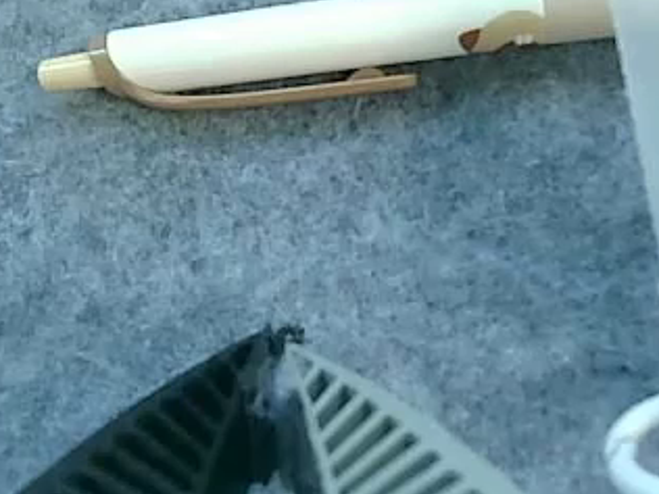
wondering how long the pen @ (305, 42) is
[mm] A rough figure will do.

83 mm

Please work out how wide the pen @ (305, 42) is. [mm] A rough figure will do.

14 mm

How much distance separates the camera from the pen @ (305, 42)? [mm] A rough figure will do.

133 mm

